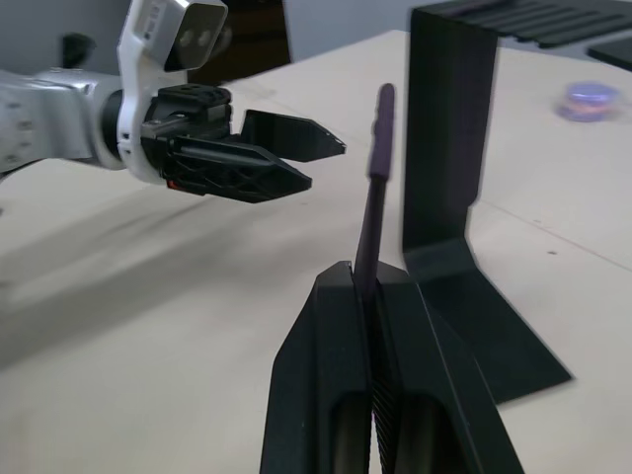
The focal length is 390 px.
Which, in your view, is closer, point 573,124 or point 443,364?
point 443,364

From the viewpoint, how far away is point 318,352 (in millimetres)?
62

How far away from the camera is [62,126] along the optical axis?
23.4 centimetres

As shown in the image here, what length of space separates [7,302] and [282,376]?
34.4cm

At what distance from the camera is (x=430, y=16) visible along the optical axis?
0.567 ft

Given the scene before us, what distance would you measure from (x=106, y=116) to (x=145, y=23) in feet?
0.205

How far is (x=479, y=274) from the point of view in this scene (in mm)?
269

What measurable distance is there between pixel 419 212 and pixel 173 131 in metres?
0.158

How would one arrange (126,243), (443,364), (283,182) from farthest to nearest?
1. (126,243)
2. (283,182)
3. (443,364)

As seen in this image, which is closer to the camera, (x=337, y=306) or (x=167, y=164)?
(x=337, y=306)

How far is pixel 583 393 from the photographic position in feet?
0.654

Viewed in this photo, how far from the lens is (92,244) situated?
0.355m

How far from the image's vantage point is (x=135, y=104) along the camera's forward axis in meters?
0.219

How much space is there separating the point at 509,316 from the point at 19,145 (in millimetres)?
315

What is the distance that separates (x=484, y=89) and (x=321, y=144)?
0.101m

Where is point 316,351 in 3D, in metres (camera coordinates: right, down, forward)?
(0.000, 0.019, 0.063)

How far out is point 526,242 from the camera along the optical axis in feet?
0.961

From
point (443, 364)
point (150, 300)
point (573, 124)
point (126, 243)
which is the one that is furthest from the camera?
point (573, 124)

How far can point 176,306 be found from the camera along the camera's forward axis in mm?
280

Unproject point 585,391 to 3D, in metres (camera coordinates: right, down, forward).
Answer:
(0.139, 0.084, 0.200)

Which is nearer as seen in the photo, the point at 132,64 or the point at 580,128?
the point at 132,64

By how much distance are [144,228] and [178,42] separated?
0.203 m

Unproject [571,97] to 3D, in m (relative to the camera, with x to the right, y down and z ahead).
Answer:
(0.279, -0.148, 0.426)
